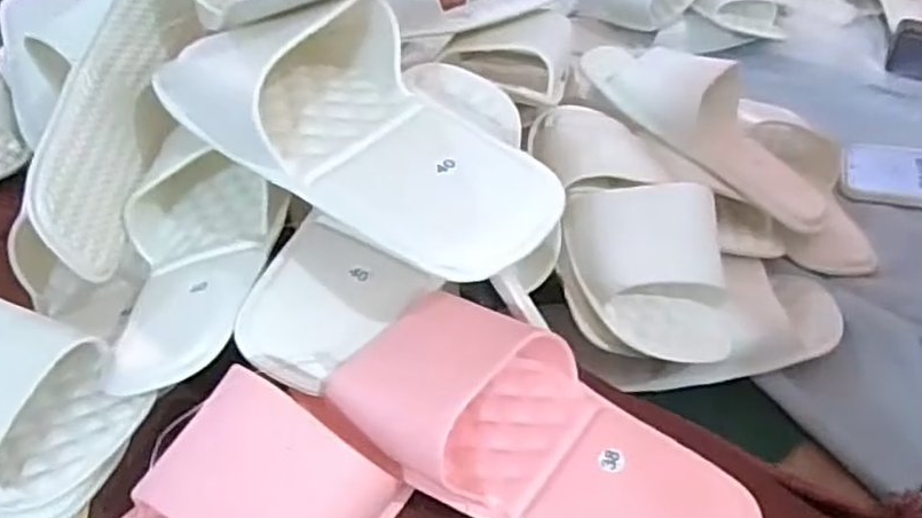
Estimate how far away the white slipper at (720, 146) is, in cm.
64.7
